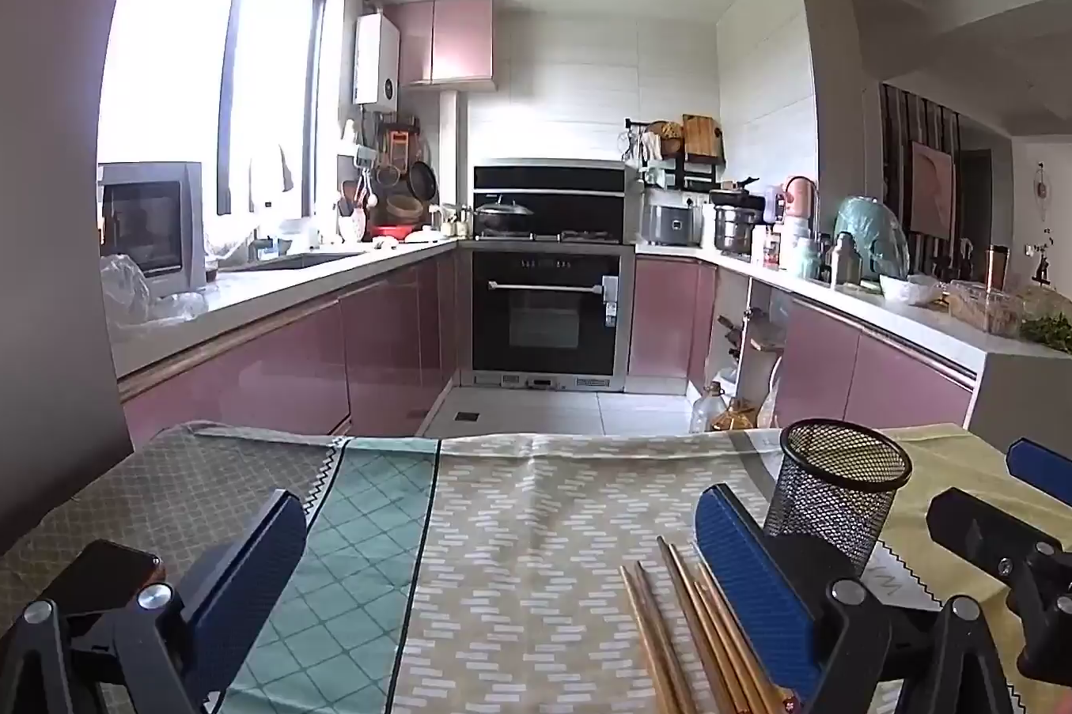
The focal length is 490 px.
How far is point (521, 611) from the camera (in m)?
0.254
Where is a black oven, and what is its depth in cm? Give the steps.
Position in the image: (543, 311)
Edges: (472, 317), (618, 319)
Size in the image = √((618 - 472)² + (319 - 317)²) = 146 px
Actual size ≈ 76.7 cm
Depth = focal length · actual size / size in the image = 490 · 76.7 / 146 = 257.4 cm
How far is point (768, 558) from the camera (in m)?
0.076
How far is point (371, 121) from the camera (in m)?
2.468
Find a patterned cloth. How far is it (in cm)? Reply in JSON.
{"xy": [441, 693], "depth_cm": 19.5}
